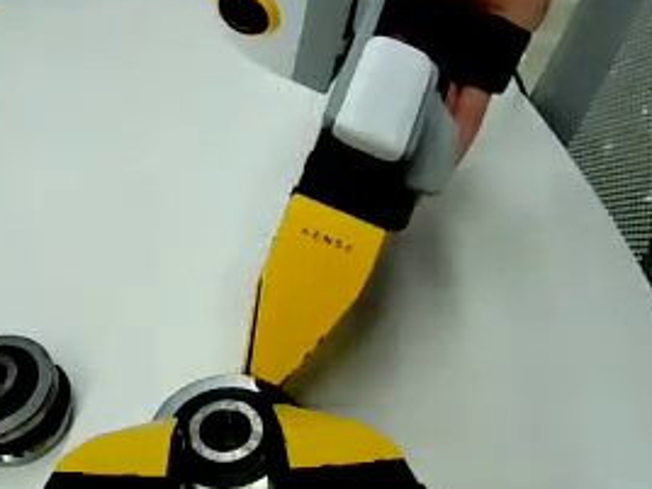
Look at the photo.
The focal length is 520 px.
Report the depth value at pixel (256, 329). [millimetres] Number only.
142

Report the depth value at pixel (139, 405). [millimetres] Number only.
152

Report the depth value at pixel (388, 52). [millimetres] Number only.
128

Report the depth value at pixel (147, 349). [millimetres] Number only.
170

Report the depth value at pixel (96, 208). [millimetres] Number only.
235

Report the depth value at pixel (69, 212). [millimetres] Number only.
232

